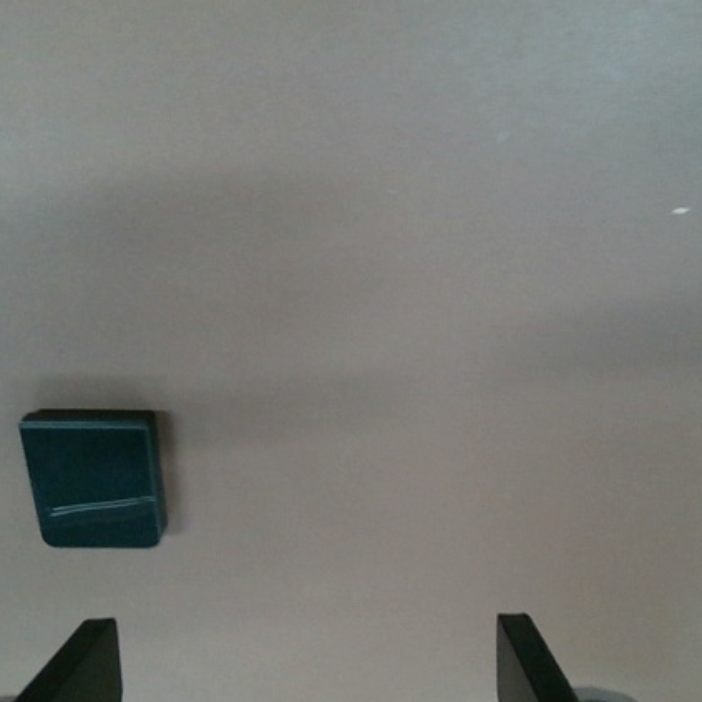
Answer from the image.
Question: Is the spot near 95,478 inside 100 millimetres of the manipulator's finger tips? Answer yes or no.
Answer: No

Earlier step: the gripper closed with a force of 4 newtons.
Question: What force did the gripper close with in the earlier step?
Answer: The gripper closed with a force of 4 newtons.

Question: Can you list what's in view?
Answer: There is a dark teal square block, two dark gripper fingers and a small white speck on a plain surface.

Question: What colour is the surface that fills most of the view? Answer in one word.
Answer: Grey

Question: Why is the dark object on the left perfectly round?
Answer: It isn't round; it's roughly square.

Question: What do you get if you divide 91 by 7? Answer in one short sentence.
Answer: 91 divided by 7 is 13.

